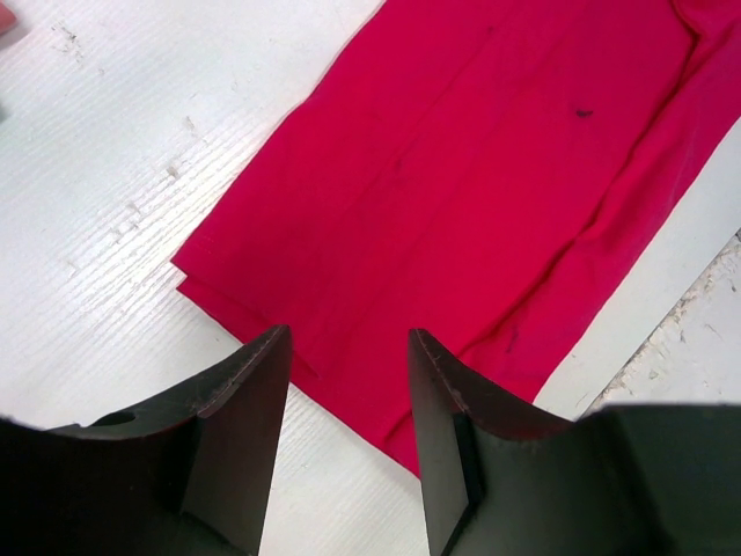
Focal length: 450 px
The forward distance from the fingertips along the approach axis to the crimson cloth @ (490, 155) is 18 centimeters.
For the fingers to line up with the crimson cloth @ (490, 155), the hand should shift 9 centimeters to the right.
